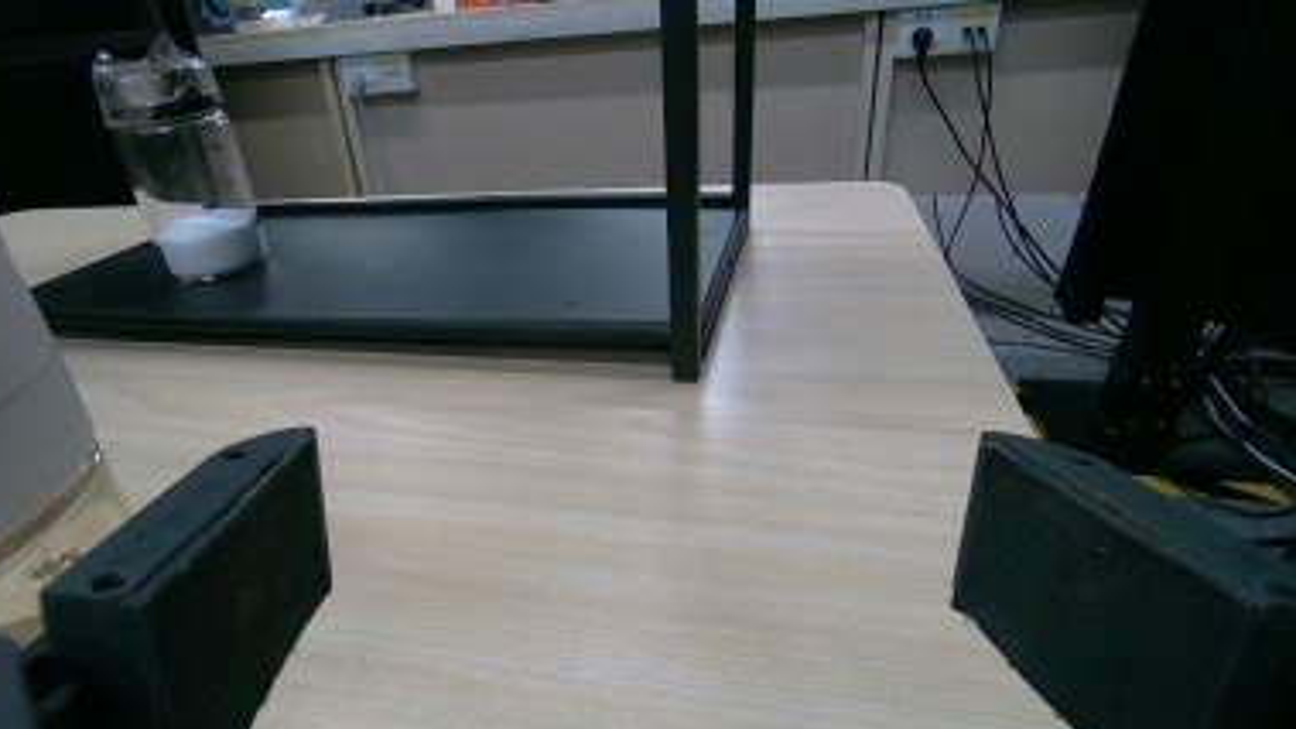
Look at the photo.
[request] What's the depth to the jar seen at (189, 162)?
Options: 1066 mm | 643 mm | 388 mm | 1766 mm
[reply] 388 mm
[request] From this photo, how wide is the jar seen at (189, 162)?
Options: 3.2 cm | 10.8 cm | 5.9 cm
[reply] 5.9 cm
